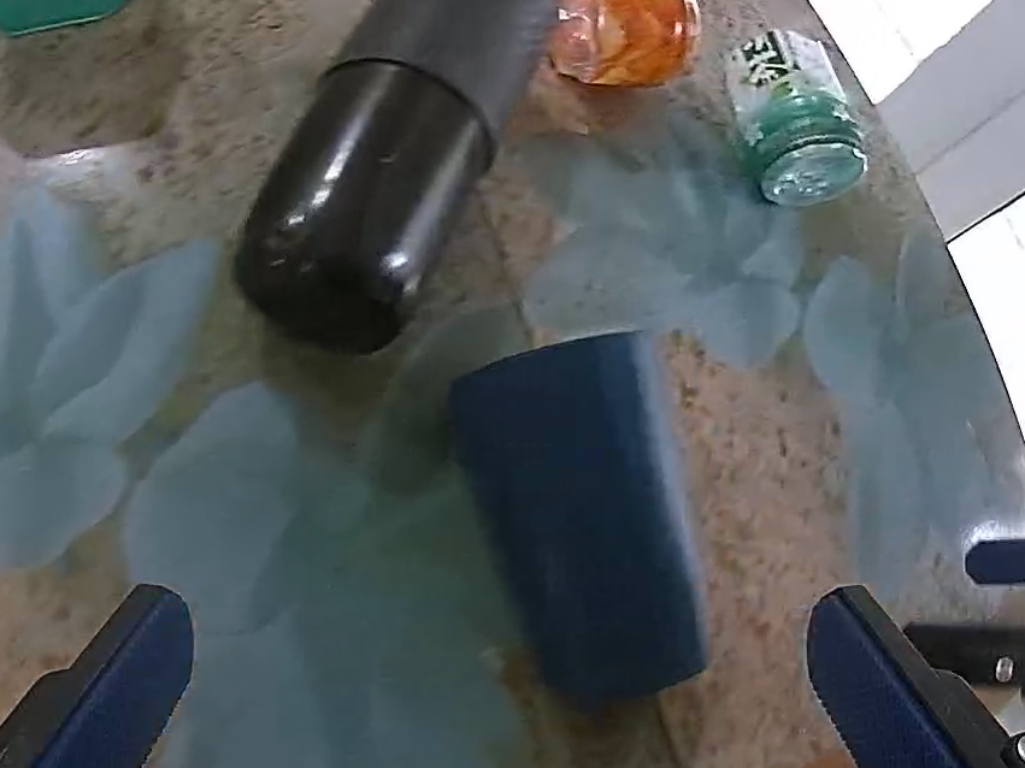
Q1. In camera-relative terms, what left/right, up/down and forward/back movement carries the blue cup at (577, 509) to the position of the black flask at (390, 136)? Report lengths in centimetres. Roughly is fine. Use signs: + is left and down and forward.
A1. 6, -12, 1

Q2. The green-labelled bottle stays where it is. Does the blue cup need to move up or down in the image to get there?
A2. up

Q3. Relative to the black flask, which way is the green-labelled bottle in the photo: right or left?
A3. right

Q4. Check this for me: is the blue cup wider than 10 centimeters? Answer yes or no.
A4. No.

